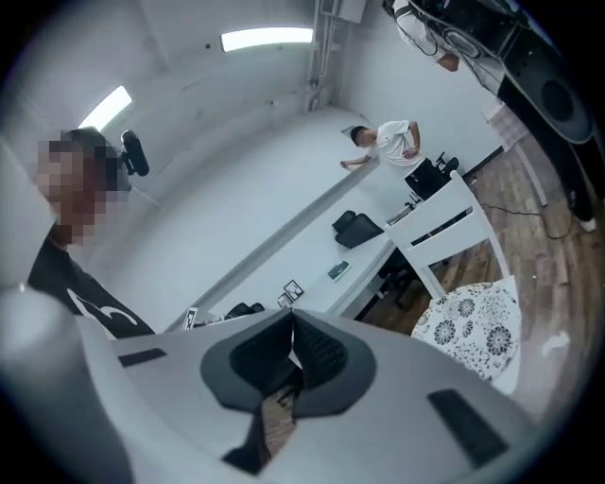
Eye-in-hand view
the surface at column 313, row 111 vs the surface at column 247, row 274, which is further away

the surface at column 313, row 111

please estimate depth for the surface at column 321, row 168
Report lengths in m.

approximately 1.93 m

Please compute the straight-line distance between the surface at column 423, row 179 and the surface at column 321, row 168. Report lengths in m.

approximately 1.33 m

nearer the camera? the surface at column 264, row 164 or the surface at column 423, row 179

the surface at column 423, row 179

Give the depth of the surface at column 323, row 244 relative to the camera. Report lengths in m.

approximately 1.75 m

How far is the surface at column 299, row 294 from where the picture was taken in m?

approximately 1.59 m

